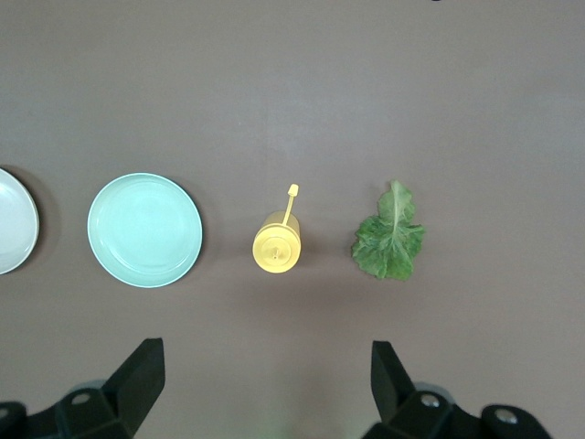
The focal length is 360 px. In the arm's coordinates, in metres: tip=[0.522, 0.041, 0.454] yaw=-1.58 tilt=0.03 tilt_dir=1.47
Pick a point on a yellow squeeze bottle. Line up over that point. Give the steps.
Yellow squeeze bottle: pixel (277, 241)
Where the gripper would land: (291, 242)
Gap right in the picture ~ -0.018 m
Gap up in the picture ~ 0.001 m
Picture right, in the arm's axes = (cos(yaw), sin(yaw)) = (cos(-1.58), sin(-1.58)) = (-0.009, -1.000)
Picture up, in the arm's axes = (-sin(yaw), cos(yaw)) = (1.000, -0.009)
Move = gap right * picture right + gap up * picture up = -0.018 * (-0.009, -1.000) + 0.001 * (1.000, -0.009) = (0.001, 0.018) m
Target = tip + move = (0.522, 0.041) + (0.001, 0.018) = (0.523, 0.059) m
Distance to move = sqrt(0.001**2 + 0.018**2) = 0.018 m
Already lined up (within 0.02 m)? 0.018 < 0.02, so yes
